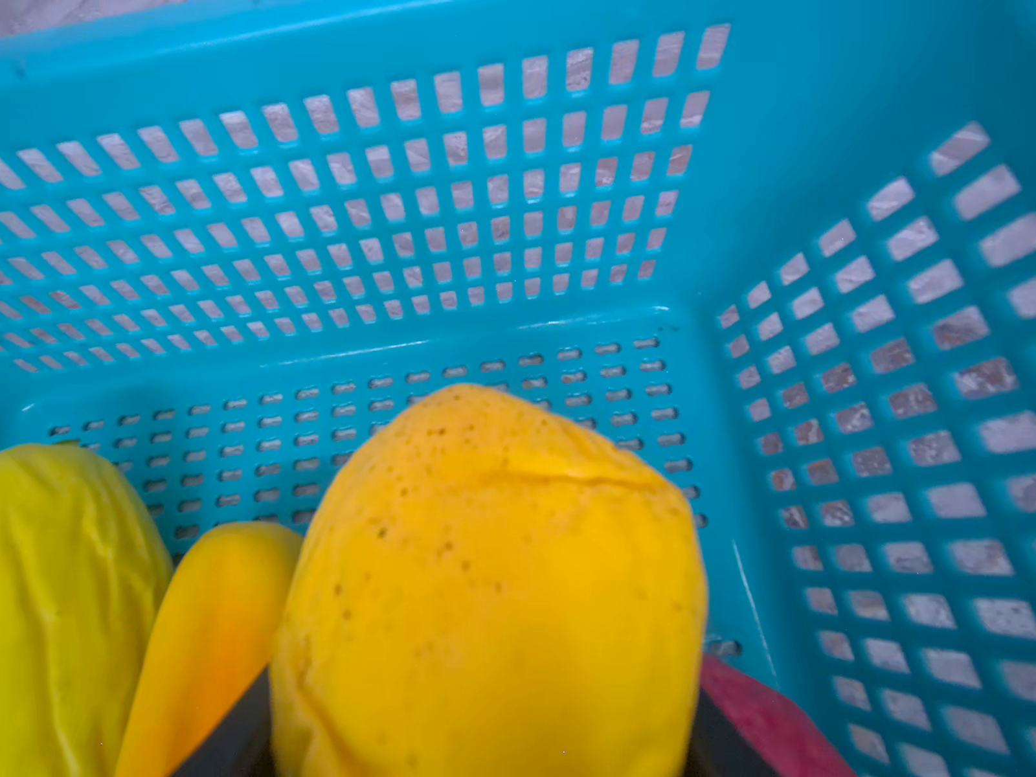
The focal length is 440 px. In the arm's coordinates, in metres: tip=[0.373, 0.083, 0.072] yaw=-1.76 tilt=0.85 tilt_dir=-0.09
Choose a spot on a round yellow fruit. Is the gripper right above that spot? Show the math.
Round yellow fruit: at (484, 572)
Spot straight below the gripper: (463, 627)
Offset right in the picture ≈ 0.007 m
Offset up in the picture ≈ 0.012 m
Picture right, in the arm's axes = (cos(yaw), sin(yaw)) = (cos(-1.76), sin(-1.76)) = (-0.188, -0.982)
Picture up, in the arm's axes = (-sin(yaw), cos(yaw)) = (0.982, -0.188)
Move = offset right × picture right + offset up × picture up = 0.007 × (-0.188, -0.982) + 0.012 × (0.982, -0.188) = (0.010, -0.009) m
Goal = tip + move = (0.373, 0.083) + (0.010, -0.009) = (0.383, 0.074) m
Distance to move = √(0.010² + (-0.009)²) = 0.013 m
Lined up (within 0.02 m)? 0.013 < 0.02, so yes
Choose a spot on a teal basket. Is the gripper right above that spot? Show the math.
Teal basket: at (315, 67)
Spot straight below the gripper: (463, 627)
Offset right in the picture ≈ -0.029 m
Offset up in the picture ≈ 0.109 m
Picture right, in the arm's axes = (cos(yaw), sin(yaw)) = (cos(-1.76), sin(-1.76)) = (-0.188, -0.982)
Picture up, in the arm's axes = (-sin(yaw), cos(yaw)) = (0.982, -0.188)
Move = offset right × picture right + offset up × picture up = -0.029 × (-0.188, -0.982) + 0.109 × (0.982, -0.188) = (0.112, 0.008) m
Goal = tip + move = (0.373, 0.083) + (0.112, 0.008) = (0.485, 0.091) m
Distance to move = √(0.112² + 0.008²) = 0.112 m
Lined up (within 0.02 m)? 0.112 ≥ 0.02, so no
